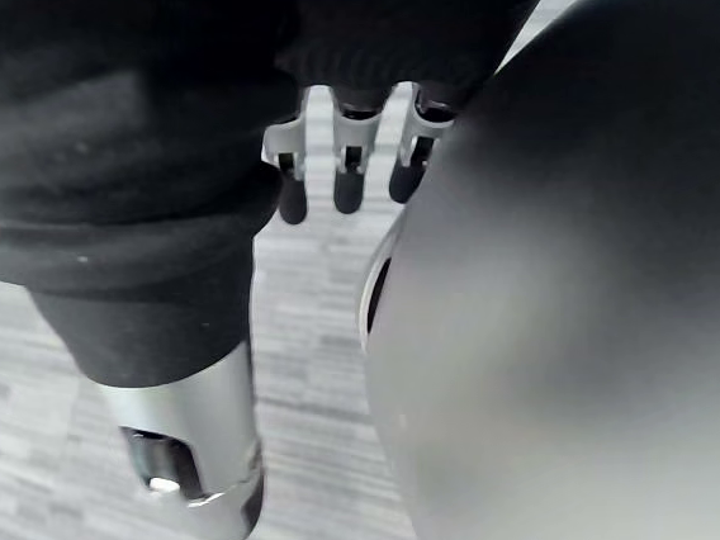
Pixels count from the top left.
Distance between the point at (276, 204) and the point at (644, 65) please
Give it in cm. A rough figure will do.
approximately 7cm

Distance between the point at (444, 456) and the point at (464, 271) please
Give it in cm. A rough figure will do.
approximately 4cm

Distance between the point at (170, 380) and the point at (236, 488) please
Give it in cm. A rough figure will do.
approximately 3cm

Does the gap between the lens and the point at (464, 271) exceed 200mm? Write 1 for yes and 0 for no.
0

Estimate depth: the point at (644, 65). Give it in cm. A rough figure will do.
approximately 7cm

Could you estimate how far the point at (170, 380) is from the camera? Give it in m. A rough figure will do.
approximately 0.06m

